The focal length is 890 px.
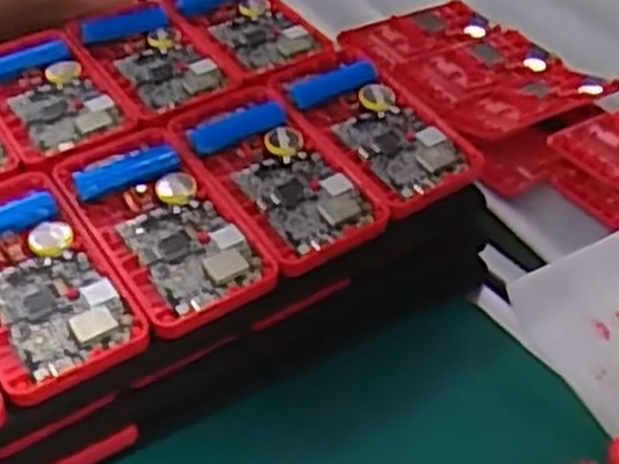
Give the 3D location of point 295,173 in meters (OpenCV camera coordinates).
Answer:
(-0.007, -0.030, 0.454)

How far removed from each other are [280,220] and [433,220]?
78 mm

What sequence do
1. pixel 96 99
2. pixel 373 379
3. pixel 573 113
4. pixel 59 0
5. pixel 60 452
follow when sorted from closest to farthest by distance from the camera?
pixel 60 452
pixel 373 379
pixel 96 99
pixel 573 113
pixel 59 0

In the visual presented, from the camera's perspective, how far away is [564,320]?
44.7cm

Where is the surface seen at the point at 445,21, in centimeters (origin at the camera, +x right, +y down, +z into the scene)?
(10.6, -16.4, 69.2)

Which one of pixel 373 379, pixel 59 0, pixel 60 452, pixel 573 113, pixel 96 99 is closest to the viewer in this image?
pixel 60 452

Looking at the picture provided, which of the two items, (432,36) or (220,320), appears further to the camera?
(432,36)

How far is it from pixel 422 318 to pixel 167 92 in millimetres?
187

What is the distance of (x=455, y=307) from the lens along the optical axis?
474 mm

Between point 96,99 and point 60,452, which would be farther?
point 96,99

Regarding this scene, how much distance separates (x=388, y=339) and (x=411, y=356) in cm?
1.5

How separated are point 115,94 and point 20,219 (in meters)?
0.101

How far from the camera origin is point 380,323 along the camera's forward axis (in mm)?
459

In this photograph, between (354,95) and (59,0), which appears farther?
(59,0)

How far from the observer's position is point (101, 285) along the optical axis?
402 mm

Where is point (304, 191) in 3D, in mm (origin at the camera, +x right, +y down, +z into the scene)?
(-2, -20, 446)

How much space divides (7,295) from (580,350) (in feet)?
0.891

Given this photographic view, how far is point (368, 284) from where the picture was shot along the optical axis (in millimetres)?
443

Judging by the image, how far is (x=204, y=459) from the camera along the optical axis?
1.363ft

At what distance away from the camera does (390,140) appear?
18.52 inches

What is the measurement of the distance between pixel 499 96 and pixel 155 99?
0.781 ft

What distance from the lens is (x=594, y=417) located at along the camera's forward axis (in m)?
0.420

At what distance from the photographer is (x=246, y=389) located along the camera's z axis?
1.416 feet
